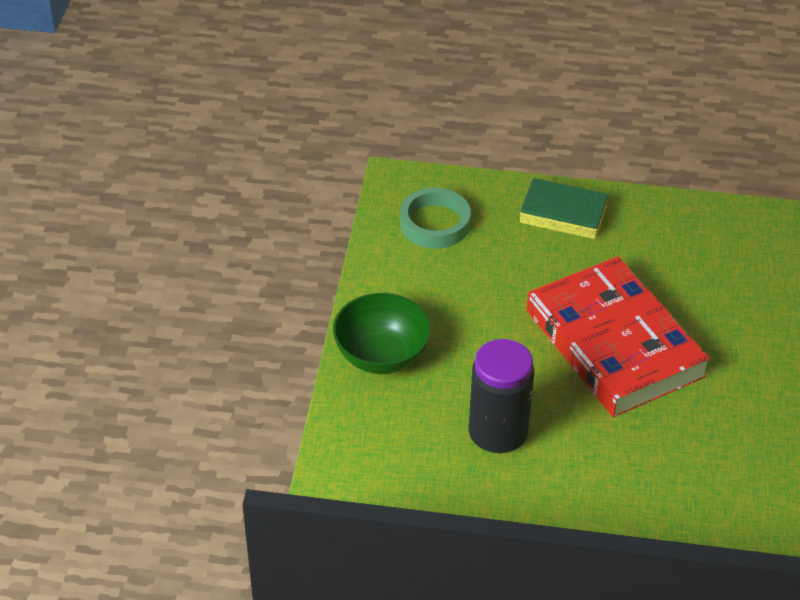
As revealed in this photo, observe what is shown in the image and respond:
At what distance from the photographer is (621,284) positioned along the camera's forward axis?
2064 mm

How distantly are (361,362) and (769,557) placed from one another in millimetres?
580

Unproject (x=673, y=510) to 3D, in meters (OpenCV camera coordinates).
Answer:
(0.321, 0.247, 1.861)

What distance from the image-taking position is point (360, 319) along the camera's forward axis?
2037mm

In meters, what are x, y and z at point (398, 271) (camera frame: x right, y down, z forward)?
(-0.002, -0.038, 2.128)

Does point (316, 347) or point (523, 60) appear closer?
point (316, 347)

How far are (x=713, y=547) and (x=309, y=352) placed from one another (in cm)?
160.1

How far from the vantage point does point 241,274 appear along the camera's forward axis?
3.262m

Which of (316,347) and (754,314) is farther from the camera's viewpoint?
(316,347)

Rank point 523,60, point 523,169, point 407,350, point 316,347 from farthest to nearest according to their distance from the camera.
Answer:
point 523,60, point 523,169, point 316,347, point 407,350

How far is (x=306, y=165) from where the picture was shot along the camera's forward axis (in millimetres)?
3494

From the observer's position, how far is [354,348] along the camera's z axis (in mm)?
2022

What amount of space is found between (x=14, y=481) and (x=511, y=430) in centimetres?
132.6

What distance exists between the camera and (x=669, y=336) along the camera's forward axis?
2.002 meters

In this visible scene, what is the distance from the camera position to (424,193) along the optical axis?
7.212 ft

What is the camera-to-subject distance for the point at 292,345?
312.9 cm

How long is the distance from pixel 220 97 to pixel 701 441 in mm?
1994
